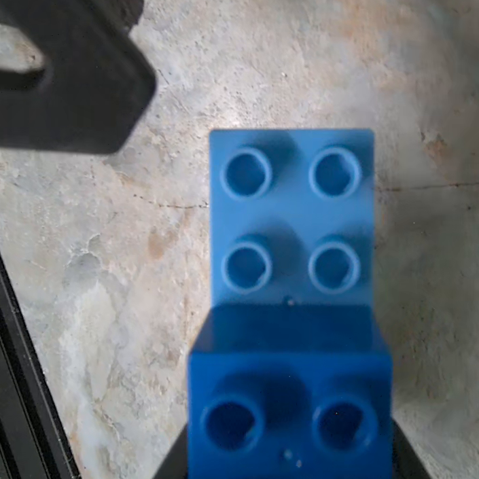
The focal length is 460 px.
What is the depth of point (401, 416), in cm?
16.4
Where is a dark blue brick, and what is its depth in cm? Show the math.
Location: (291, 435)
Edges: (189, 436), (391, 436)
Size in the image = 391 − 189 = 202 px
Real size ≈ 3.2 cm
Depth = focal length × real size ÷ size in the image = 460 × 3.2 ÷ 202 = 7.3 cm
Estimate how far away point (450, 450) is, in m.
0.16
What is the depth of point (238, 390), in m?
0.07
